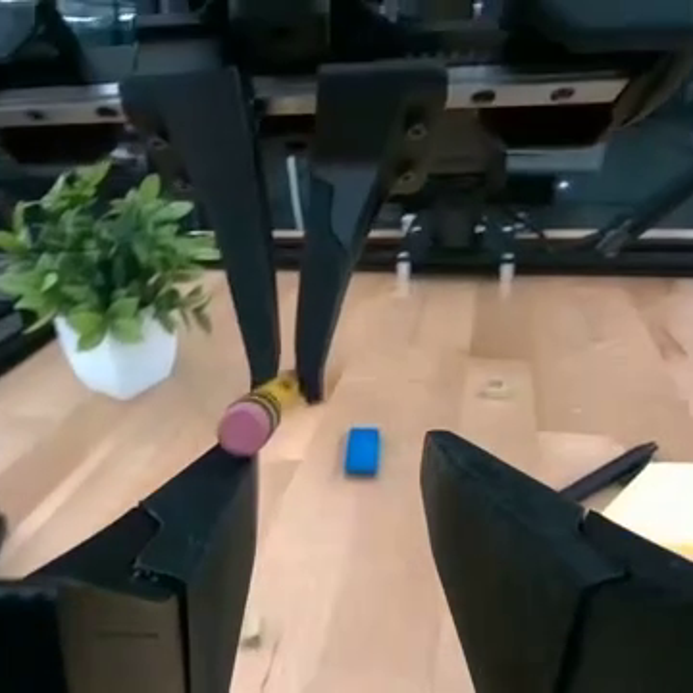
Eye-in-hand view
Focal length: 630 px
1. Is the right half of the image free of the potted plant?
Yes
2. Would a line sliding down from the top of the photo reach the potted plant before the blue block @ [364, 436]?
Yes
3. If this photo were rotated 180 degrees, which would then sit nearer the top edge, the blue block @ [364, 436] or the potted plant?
The blue block
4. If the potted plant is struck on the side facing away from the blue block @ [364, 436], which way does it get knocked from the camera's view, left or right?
Right
